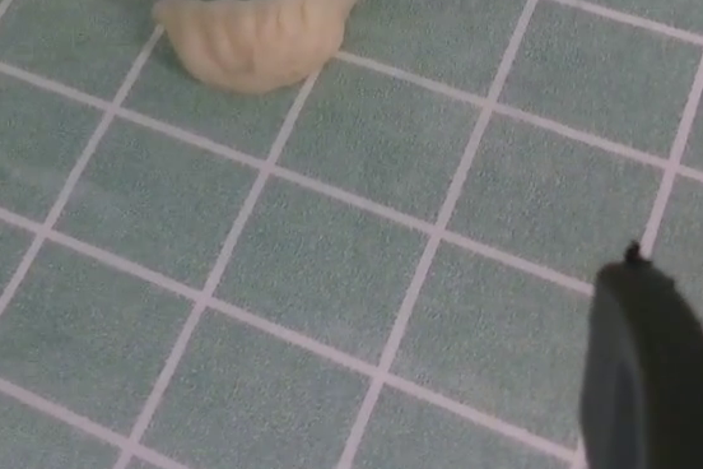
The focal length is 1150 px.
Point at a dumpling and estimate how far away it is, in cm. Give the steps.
Location: (259, 42)
Opposite edges: (174, 50), (344, 33)
Size in pixels = sqrt((344 - 174)^2 + (50 - 33)^2) = 171 px
Physical size ≈ 4.7 cm
Depth = focal length * physical size / size in pixels = 1150 * 4.7 / 171 = 31.6 cm
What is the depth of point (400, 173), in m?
0.307
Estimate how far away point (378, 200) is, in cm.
30.4
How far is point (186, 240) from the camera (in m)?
0.305
